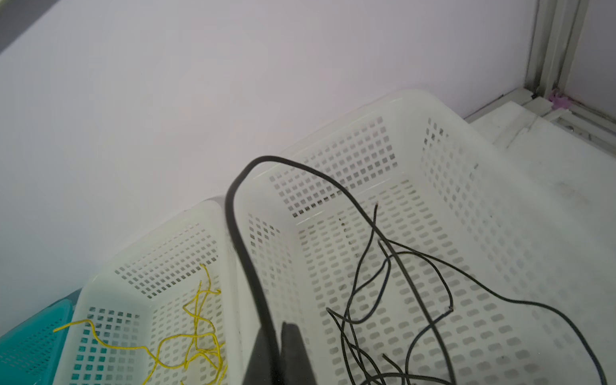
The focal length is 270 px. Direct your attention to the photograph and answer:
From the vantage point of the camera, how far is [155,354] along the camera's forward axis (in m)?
0.39

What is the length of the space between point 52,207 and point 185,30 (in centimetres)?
27.1

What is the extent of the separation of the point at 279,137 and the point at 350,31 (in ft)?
0.45

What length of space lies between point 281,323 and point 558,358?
9.01 inches

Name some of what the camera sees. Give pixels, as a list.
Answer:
- black cable (229, 210)

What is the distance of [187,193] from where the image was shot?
358mm

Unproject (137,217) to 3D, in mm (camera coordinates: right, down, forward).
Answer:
(-244, 33, 357)

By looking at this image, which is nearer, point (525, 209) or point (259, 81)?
point (525, 209)

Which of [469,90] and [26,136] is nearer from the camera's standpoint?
[26,136]

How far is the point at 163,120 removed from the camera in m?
0.28

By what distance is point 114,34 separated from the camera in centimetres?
21.7

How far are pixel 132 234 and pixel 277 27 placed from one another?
1.099 feet

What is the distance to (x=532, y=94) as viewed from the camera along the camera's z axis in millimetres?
412

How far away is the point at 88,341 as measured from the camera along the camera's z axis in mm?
346

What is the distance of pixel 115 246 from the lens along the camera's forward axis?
379 millimetres

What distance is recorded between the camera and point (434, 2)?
30.4 centimetres

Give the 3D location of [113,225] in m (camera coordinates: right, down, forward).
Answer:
(-0.278, 0.045, 0.353)

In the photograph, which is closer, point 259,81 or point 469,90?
point 259,81
